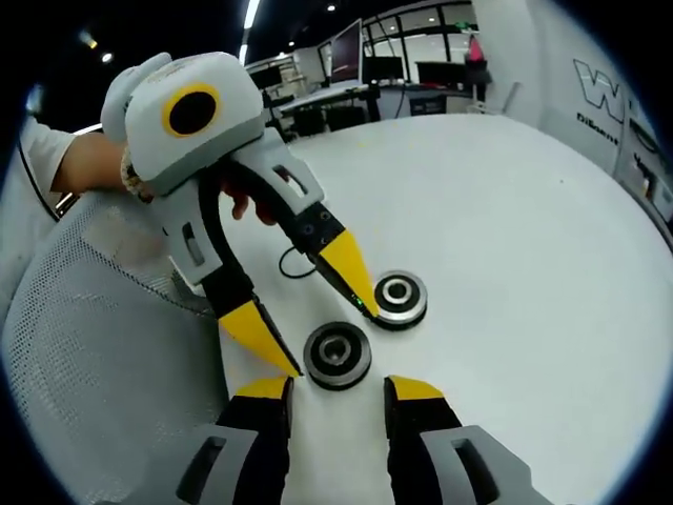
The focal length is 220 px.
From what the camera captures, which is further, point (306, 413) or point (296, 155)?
point (296, 155)

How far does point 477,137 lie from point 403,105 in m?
1.665

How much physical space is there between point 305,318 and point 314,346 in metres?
0.040

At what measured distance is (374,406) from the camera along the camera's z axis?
11.6cm

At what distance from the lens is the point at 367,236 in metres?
0.216

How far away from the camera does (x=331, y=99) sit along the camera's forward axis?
508 millimetres

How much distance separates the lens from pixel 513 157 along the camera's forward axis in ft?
1.025

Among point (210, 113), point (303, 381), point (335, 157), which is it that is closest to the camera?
point (210, 113)

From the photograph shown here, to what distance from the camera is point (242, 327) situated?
9.8cm

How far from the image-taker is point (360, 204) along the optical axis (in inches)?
10.02

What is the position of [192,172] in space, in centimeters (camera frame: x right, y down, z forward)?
(-7.9, -5.1, 9.2)

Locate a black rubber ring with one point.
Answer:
(337, 355)

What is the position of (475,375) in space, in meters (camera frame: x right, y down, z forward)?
(0.089, 0.070, 0.113)

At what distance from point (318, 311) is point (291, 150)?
436mm

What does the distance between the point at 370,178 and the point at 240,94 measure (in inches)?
9.63

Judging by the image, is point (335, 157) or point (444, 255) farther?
point (335, 157)

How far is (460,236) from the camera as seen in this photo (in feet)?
0.638

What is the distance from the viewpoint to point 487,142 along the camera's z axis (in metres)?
0.369
